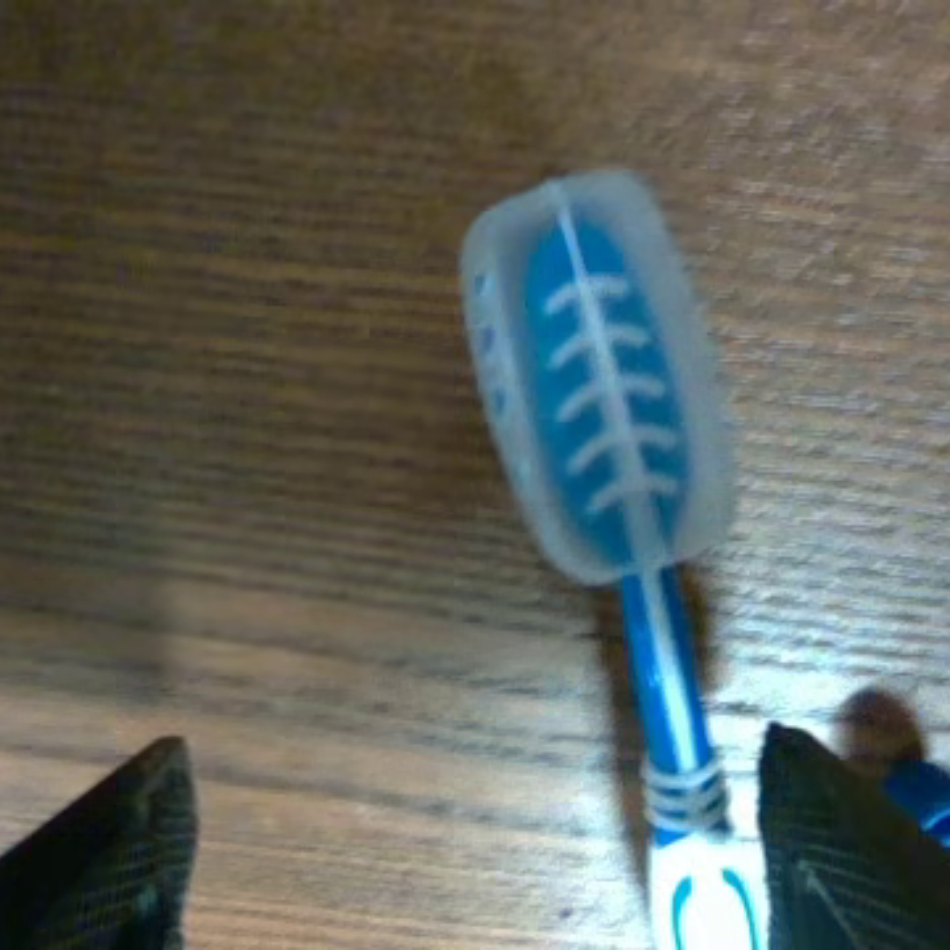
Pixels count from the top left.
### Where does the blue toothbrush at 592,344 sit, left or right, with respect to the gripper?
Right

